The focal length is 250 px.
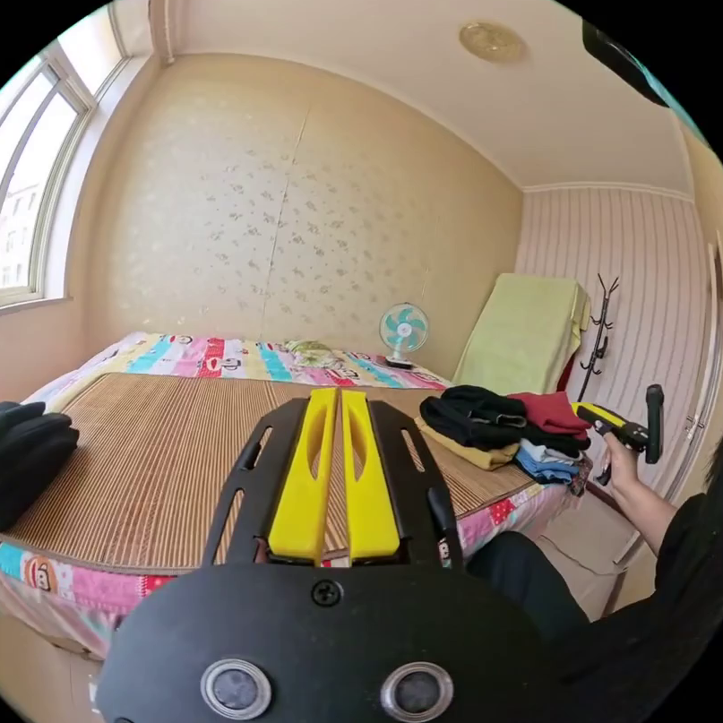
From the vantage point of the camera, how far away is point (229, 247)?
1664 mm

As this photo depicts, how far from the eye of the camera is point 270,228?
1.749m

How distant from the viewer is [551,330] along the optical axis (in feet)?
6.840

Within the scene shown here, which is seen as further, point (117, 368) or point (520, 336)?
point (520, 336)

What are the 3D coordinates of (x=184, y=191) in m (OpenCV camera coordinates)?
(-1.276, -1.348, 1.390)

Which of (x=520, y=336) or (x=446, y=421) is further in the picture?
(x=520, y=336)

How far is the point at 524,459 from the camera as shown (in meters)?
0.821

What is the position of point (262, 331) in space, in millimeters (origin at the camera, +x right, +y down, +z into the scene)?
(-776, -256, 1918)

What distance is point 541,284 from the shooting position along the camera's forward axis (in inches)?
88.80

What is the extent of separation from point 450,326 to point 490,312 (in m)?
0.555

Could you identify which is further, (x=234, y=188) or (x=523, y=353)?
(x=523, y=353)

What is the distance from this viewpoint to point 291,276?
6.258 ft

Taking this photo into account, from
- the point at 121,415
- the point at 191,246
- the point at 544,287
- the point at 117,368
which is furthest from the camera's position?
the point at 544,287

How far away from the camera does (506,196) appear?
253.7 cm

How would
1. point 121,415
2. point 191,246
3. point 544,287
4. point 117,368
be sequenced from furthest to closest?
1. point 544,287
2. point 191,246
3. point 117,368
4. point 121,415

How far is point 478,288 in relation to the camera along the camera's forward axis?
2691mm

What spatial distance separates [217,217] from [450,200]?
2.146 m

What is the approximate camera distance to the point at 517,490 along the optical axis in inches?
26.14

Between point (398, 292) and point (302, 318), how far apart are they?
908mm

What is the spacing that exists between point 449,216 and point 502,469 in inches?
95.17

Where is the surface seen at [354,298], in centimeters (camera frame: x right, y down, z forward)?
(-5.7, -53.9, 215.6)

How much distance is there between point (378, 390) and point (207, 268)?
1.535 meters

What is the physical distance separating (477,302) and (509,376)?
3.004 feet
